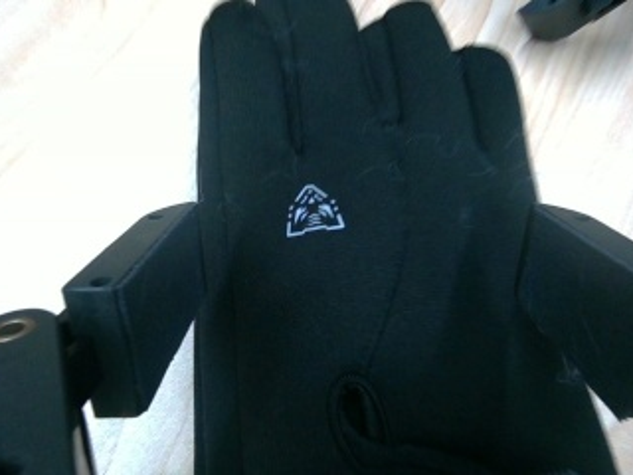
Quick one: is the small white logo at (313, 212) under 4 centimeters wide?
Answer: yes
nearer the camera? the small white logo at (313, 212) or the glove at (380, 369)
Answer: The glove sits closer.
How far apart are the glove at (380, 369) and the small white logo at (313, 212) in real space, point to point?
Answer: Around 5.2 centimeters.
